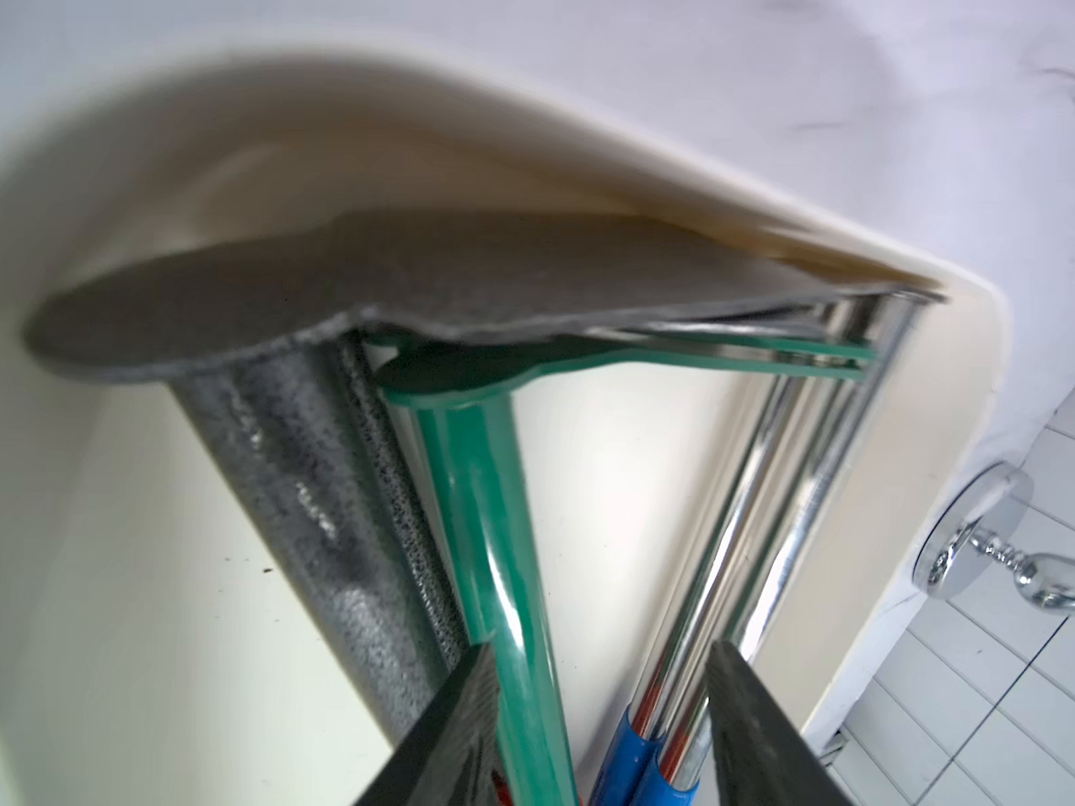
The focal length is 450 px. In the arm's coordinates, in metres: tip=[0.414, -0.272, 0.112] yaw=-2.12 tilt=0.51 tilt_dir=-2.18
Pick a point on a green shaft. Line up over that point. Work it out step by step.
Green shaft: at (514, 606)
Spot straight below the gripper: (518, 543)
Gap right in the image ≈ -0.003 m
Gap up in the image ≈ -0.018 m
Image right, in the arm's axes = (cos(yaw), sin(yaw)) = (cos(-2.12), sin(-2.12)) = (-0.522, -0.853)
Image up, in the arm's axes = (-sin(yaw), cos(yaw)) = (0.853, -0.522)
Move = gap right × image right + gap up × image up = -0.003 × (-0.522, -0.853) + (-0.018) × (0.853, -0.522) = (-0.014, 0.012) m
New position = tip + move = (0.414, -0.272) + (-0.014, 0.012) = (0.400, -0.260) m
Length of the move = √((-0.014)² + 0.012²) = 0.018 m
Lined up already (within 0.02 m)? 0.018 < 0.02, so yes
